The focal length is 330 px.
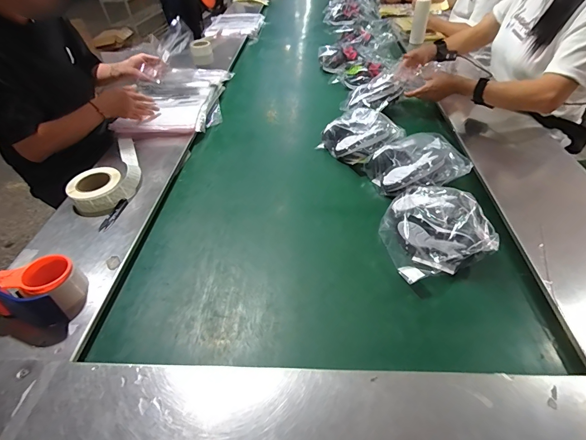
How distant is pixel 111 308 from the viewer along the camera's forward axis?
24.38 inches

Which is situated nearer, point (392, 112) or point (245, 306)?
point (245, 306)

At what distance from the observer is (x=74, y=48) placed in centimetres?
105.5

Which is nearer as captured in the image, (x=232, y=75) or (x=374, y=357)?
(x=374, y=357)

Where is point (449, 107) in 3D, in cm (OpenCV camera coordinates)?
(66.5, -48.0, 139.4)

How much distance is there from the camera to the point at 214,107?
116.0 centimetres

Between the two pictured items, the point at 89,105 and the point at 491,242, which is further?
the point at 89,105

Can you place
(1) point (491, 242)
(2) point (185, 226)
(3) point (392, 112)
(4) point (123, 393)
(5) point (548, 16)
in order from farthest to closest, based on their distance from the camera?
1. (3) point (392, 112)
2. (5) point (548, 16)
3. (2) point (185, 226)
4. (1) point (491, 242)
5. (4) point (123, 393)

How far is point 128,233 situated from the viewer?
73.0cm

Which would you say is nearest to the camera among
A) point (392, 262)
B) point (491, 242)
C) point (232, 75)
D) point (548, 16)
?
point (491, 242)

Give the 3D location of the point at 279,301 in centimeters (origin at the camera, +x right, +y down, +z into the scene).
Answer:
(-2.6, 15.3, 61.5)

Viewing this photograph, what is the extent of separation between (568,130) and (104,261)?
4.294ft

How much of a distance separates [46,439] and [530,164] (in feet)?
4.045

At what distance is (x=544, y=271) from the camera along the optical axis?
58.6cm

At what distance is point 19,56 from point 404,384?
119.4 centimetres

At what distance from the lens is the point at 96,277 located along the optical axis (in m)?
0.650

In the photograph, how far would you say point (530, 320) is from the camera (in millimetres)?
553

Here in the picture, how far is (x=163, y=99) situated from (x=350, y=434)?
3.743ft

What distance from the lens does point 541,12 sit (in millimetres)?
883

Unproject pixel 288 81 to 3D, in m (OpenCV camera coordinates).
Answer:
(-0.020, -0.595, 1.407)

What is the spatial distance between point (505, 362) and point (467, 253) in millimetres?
181

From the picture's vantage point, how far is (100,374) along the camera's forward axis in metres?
0.509

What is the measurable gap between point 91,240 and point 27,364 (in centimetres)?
27.3
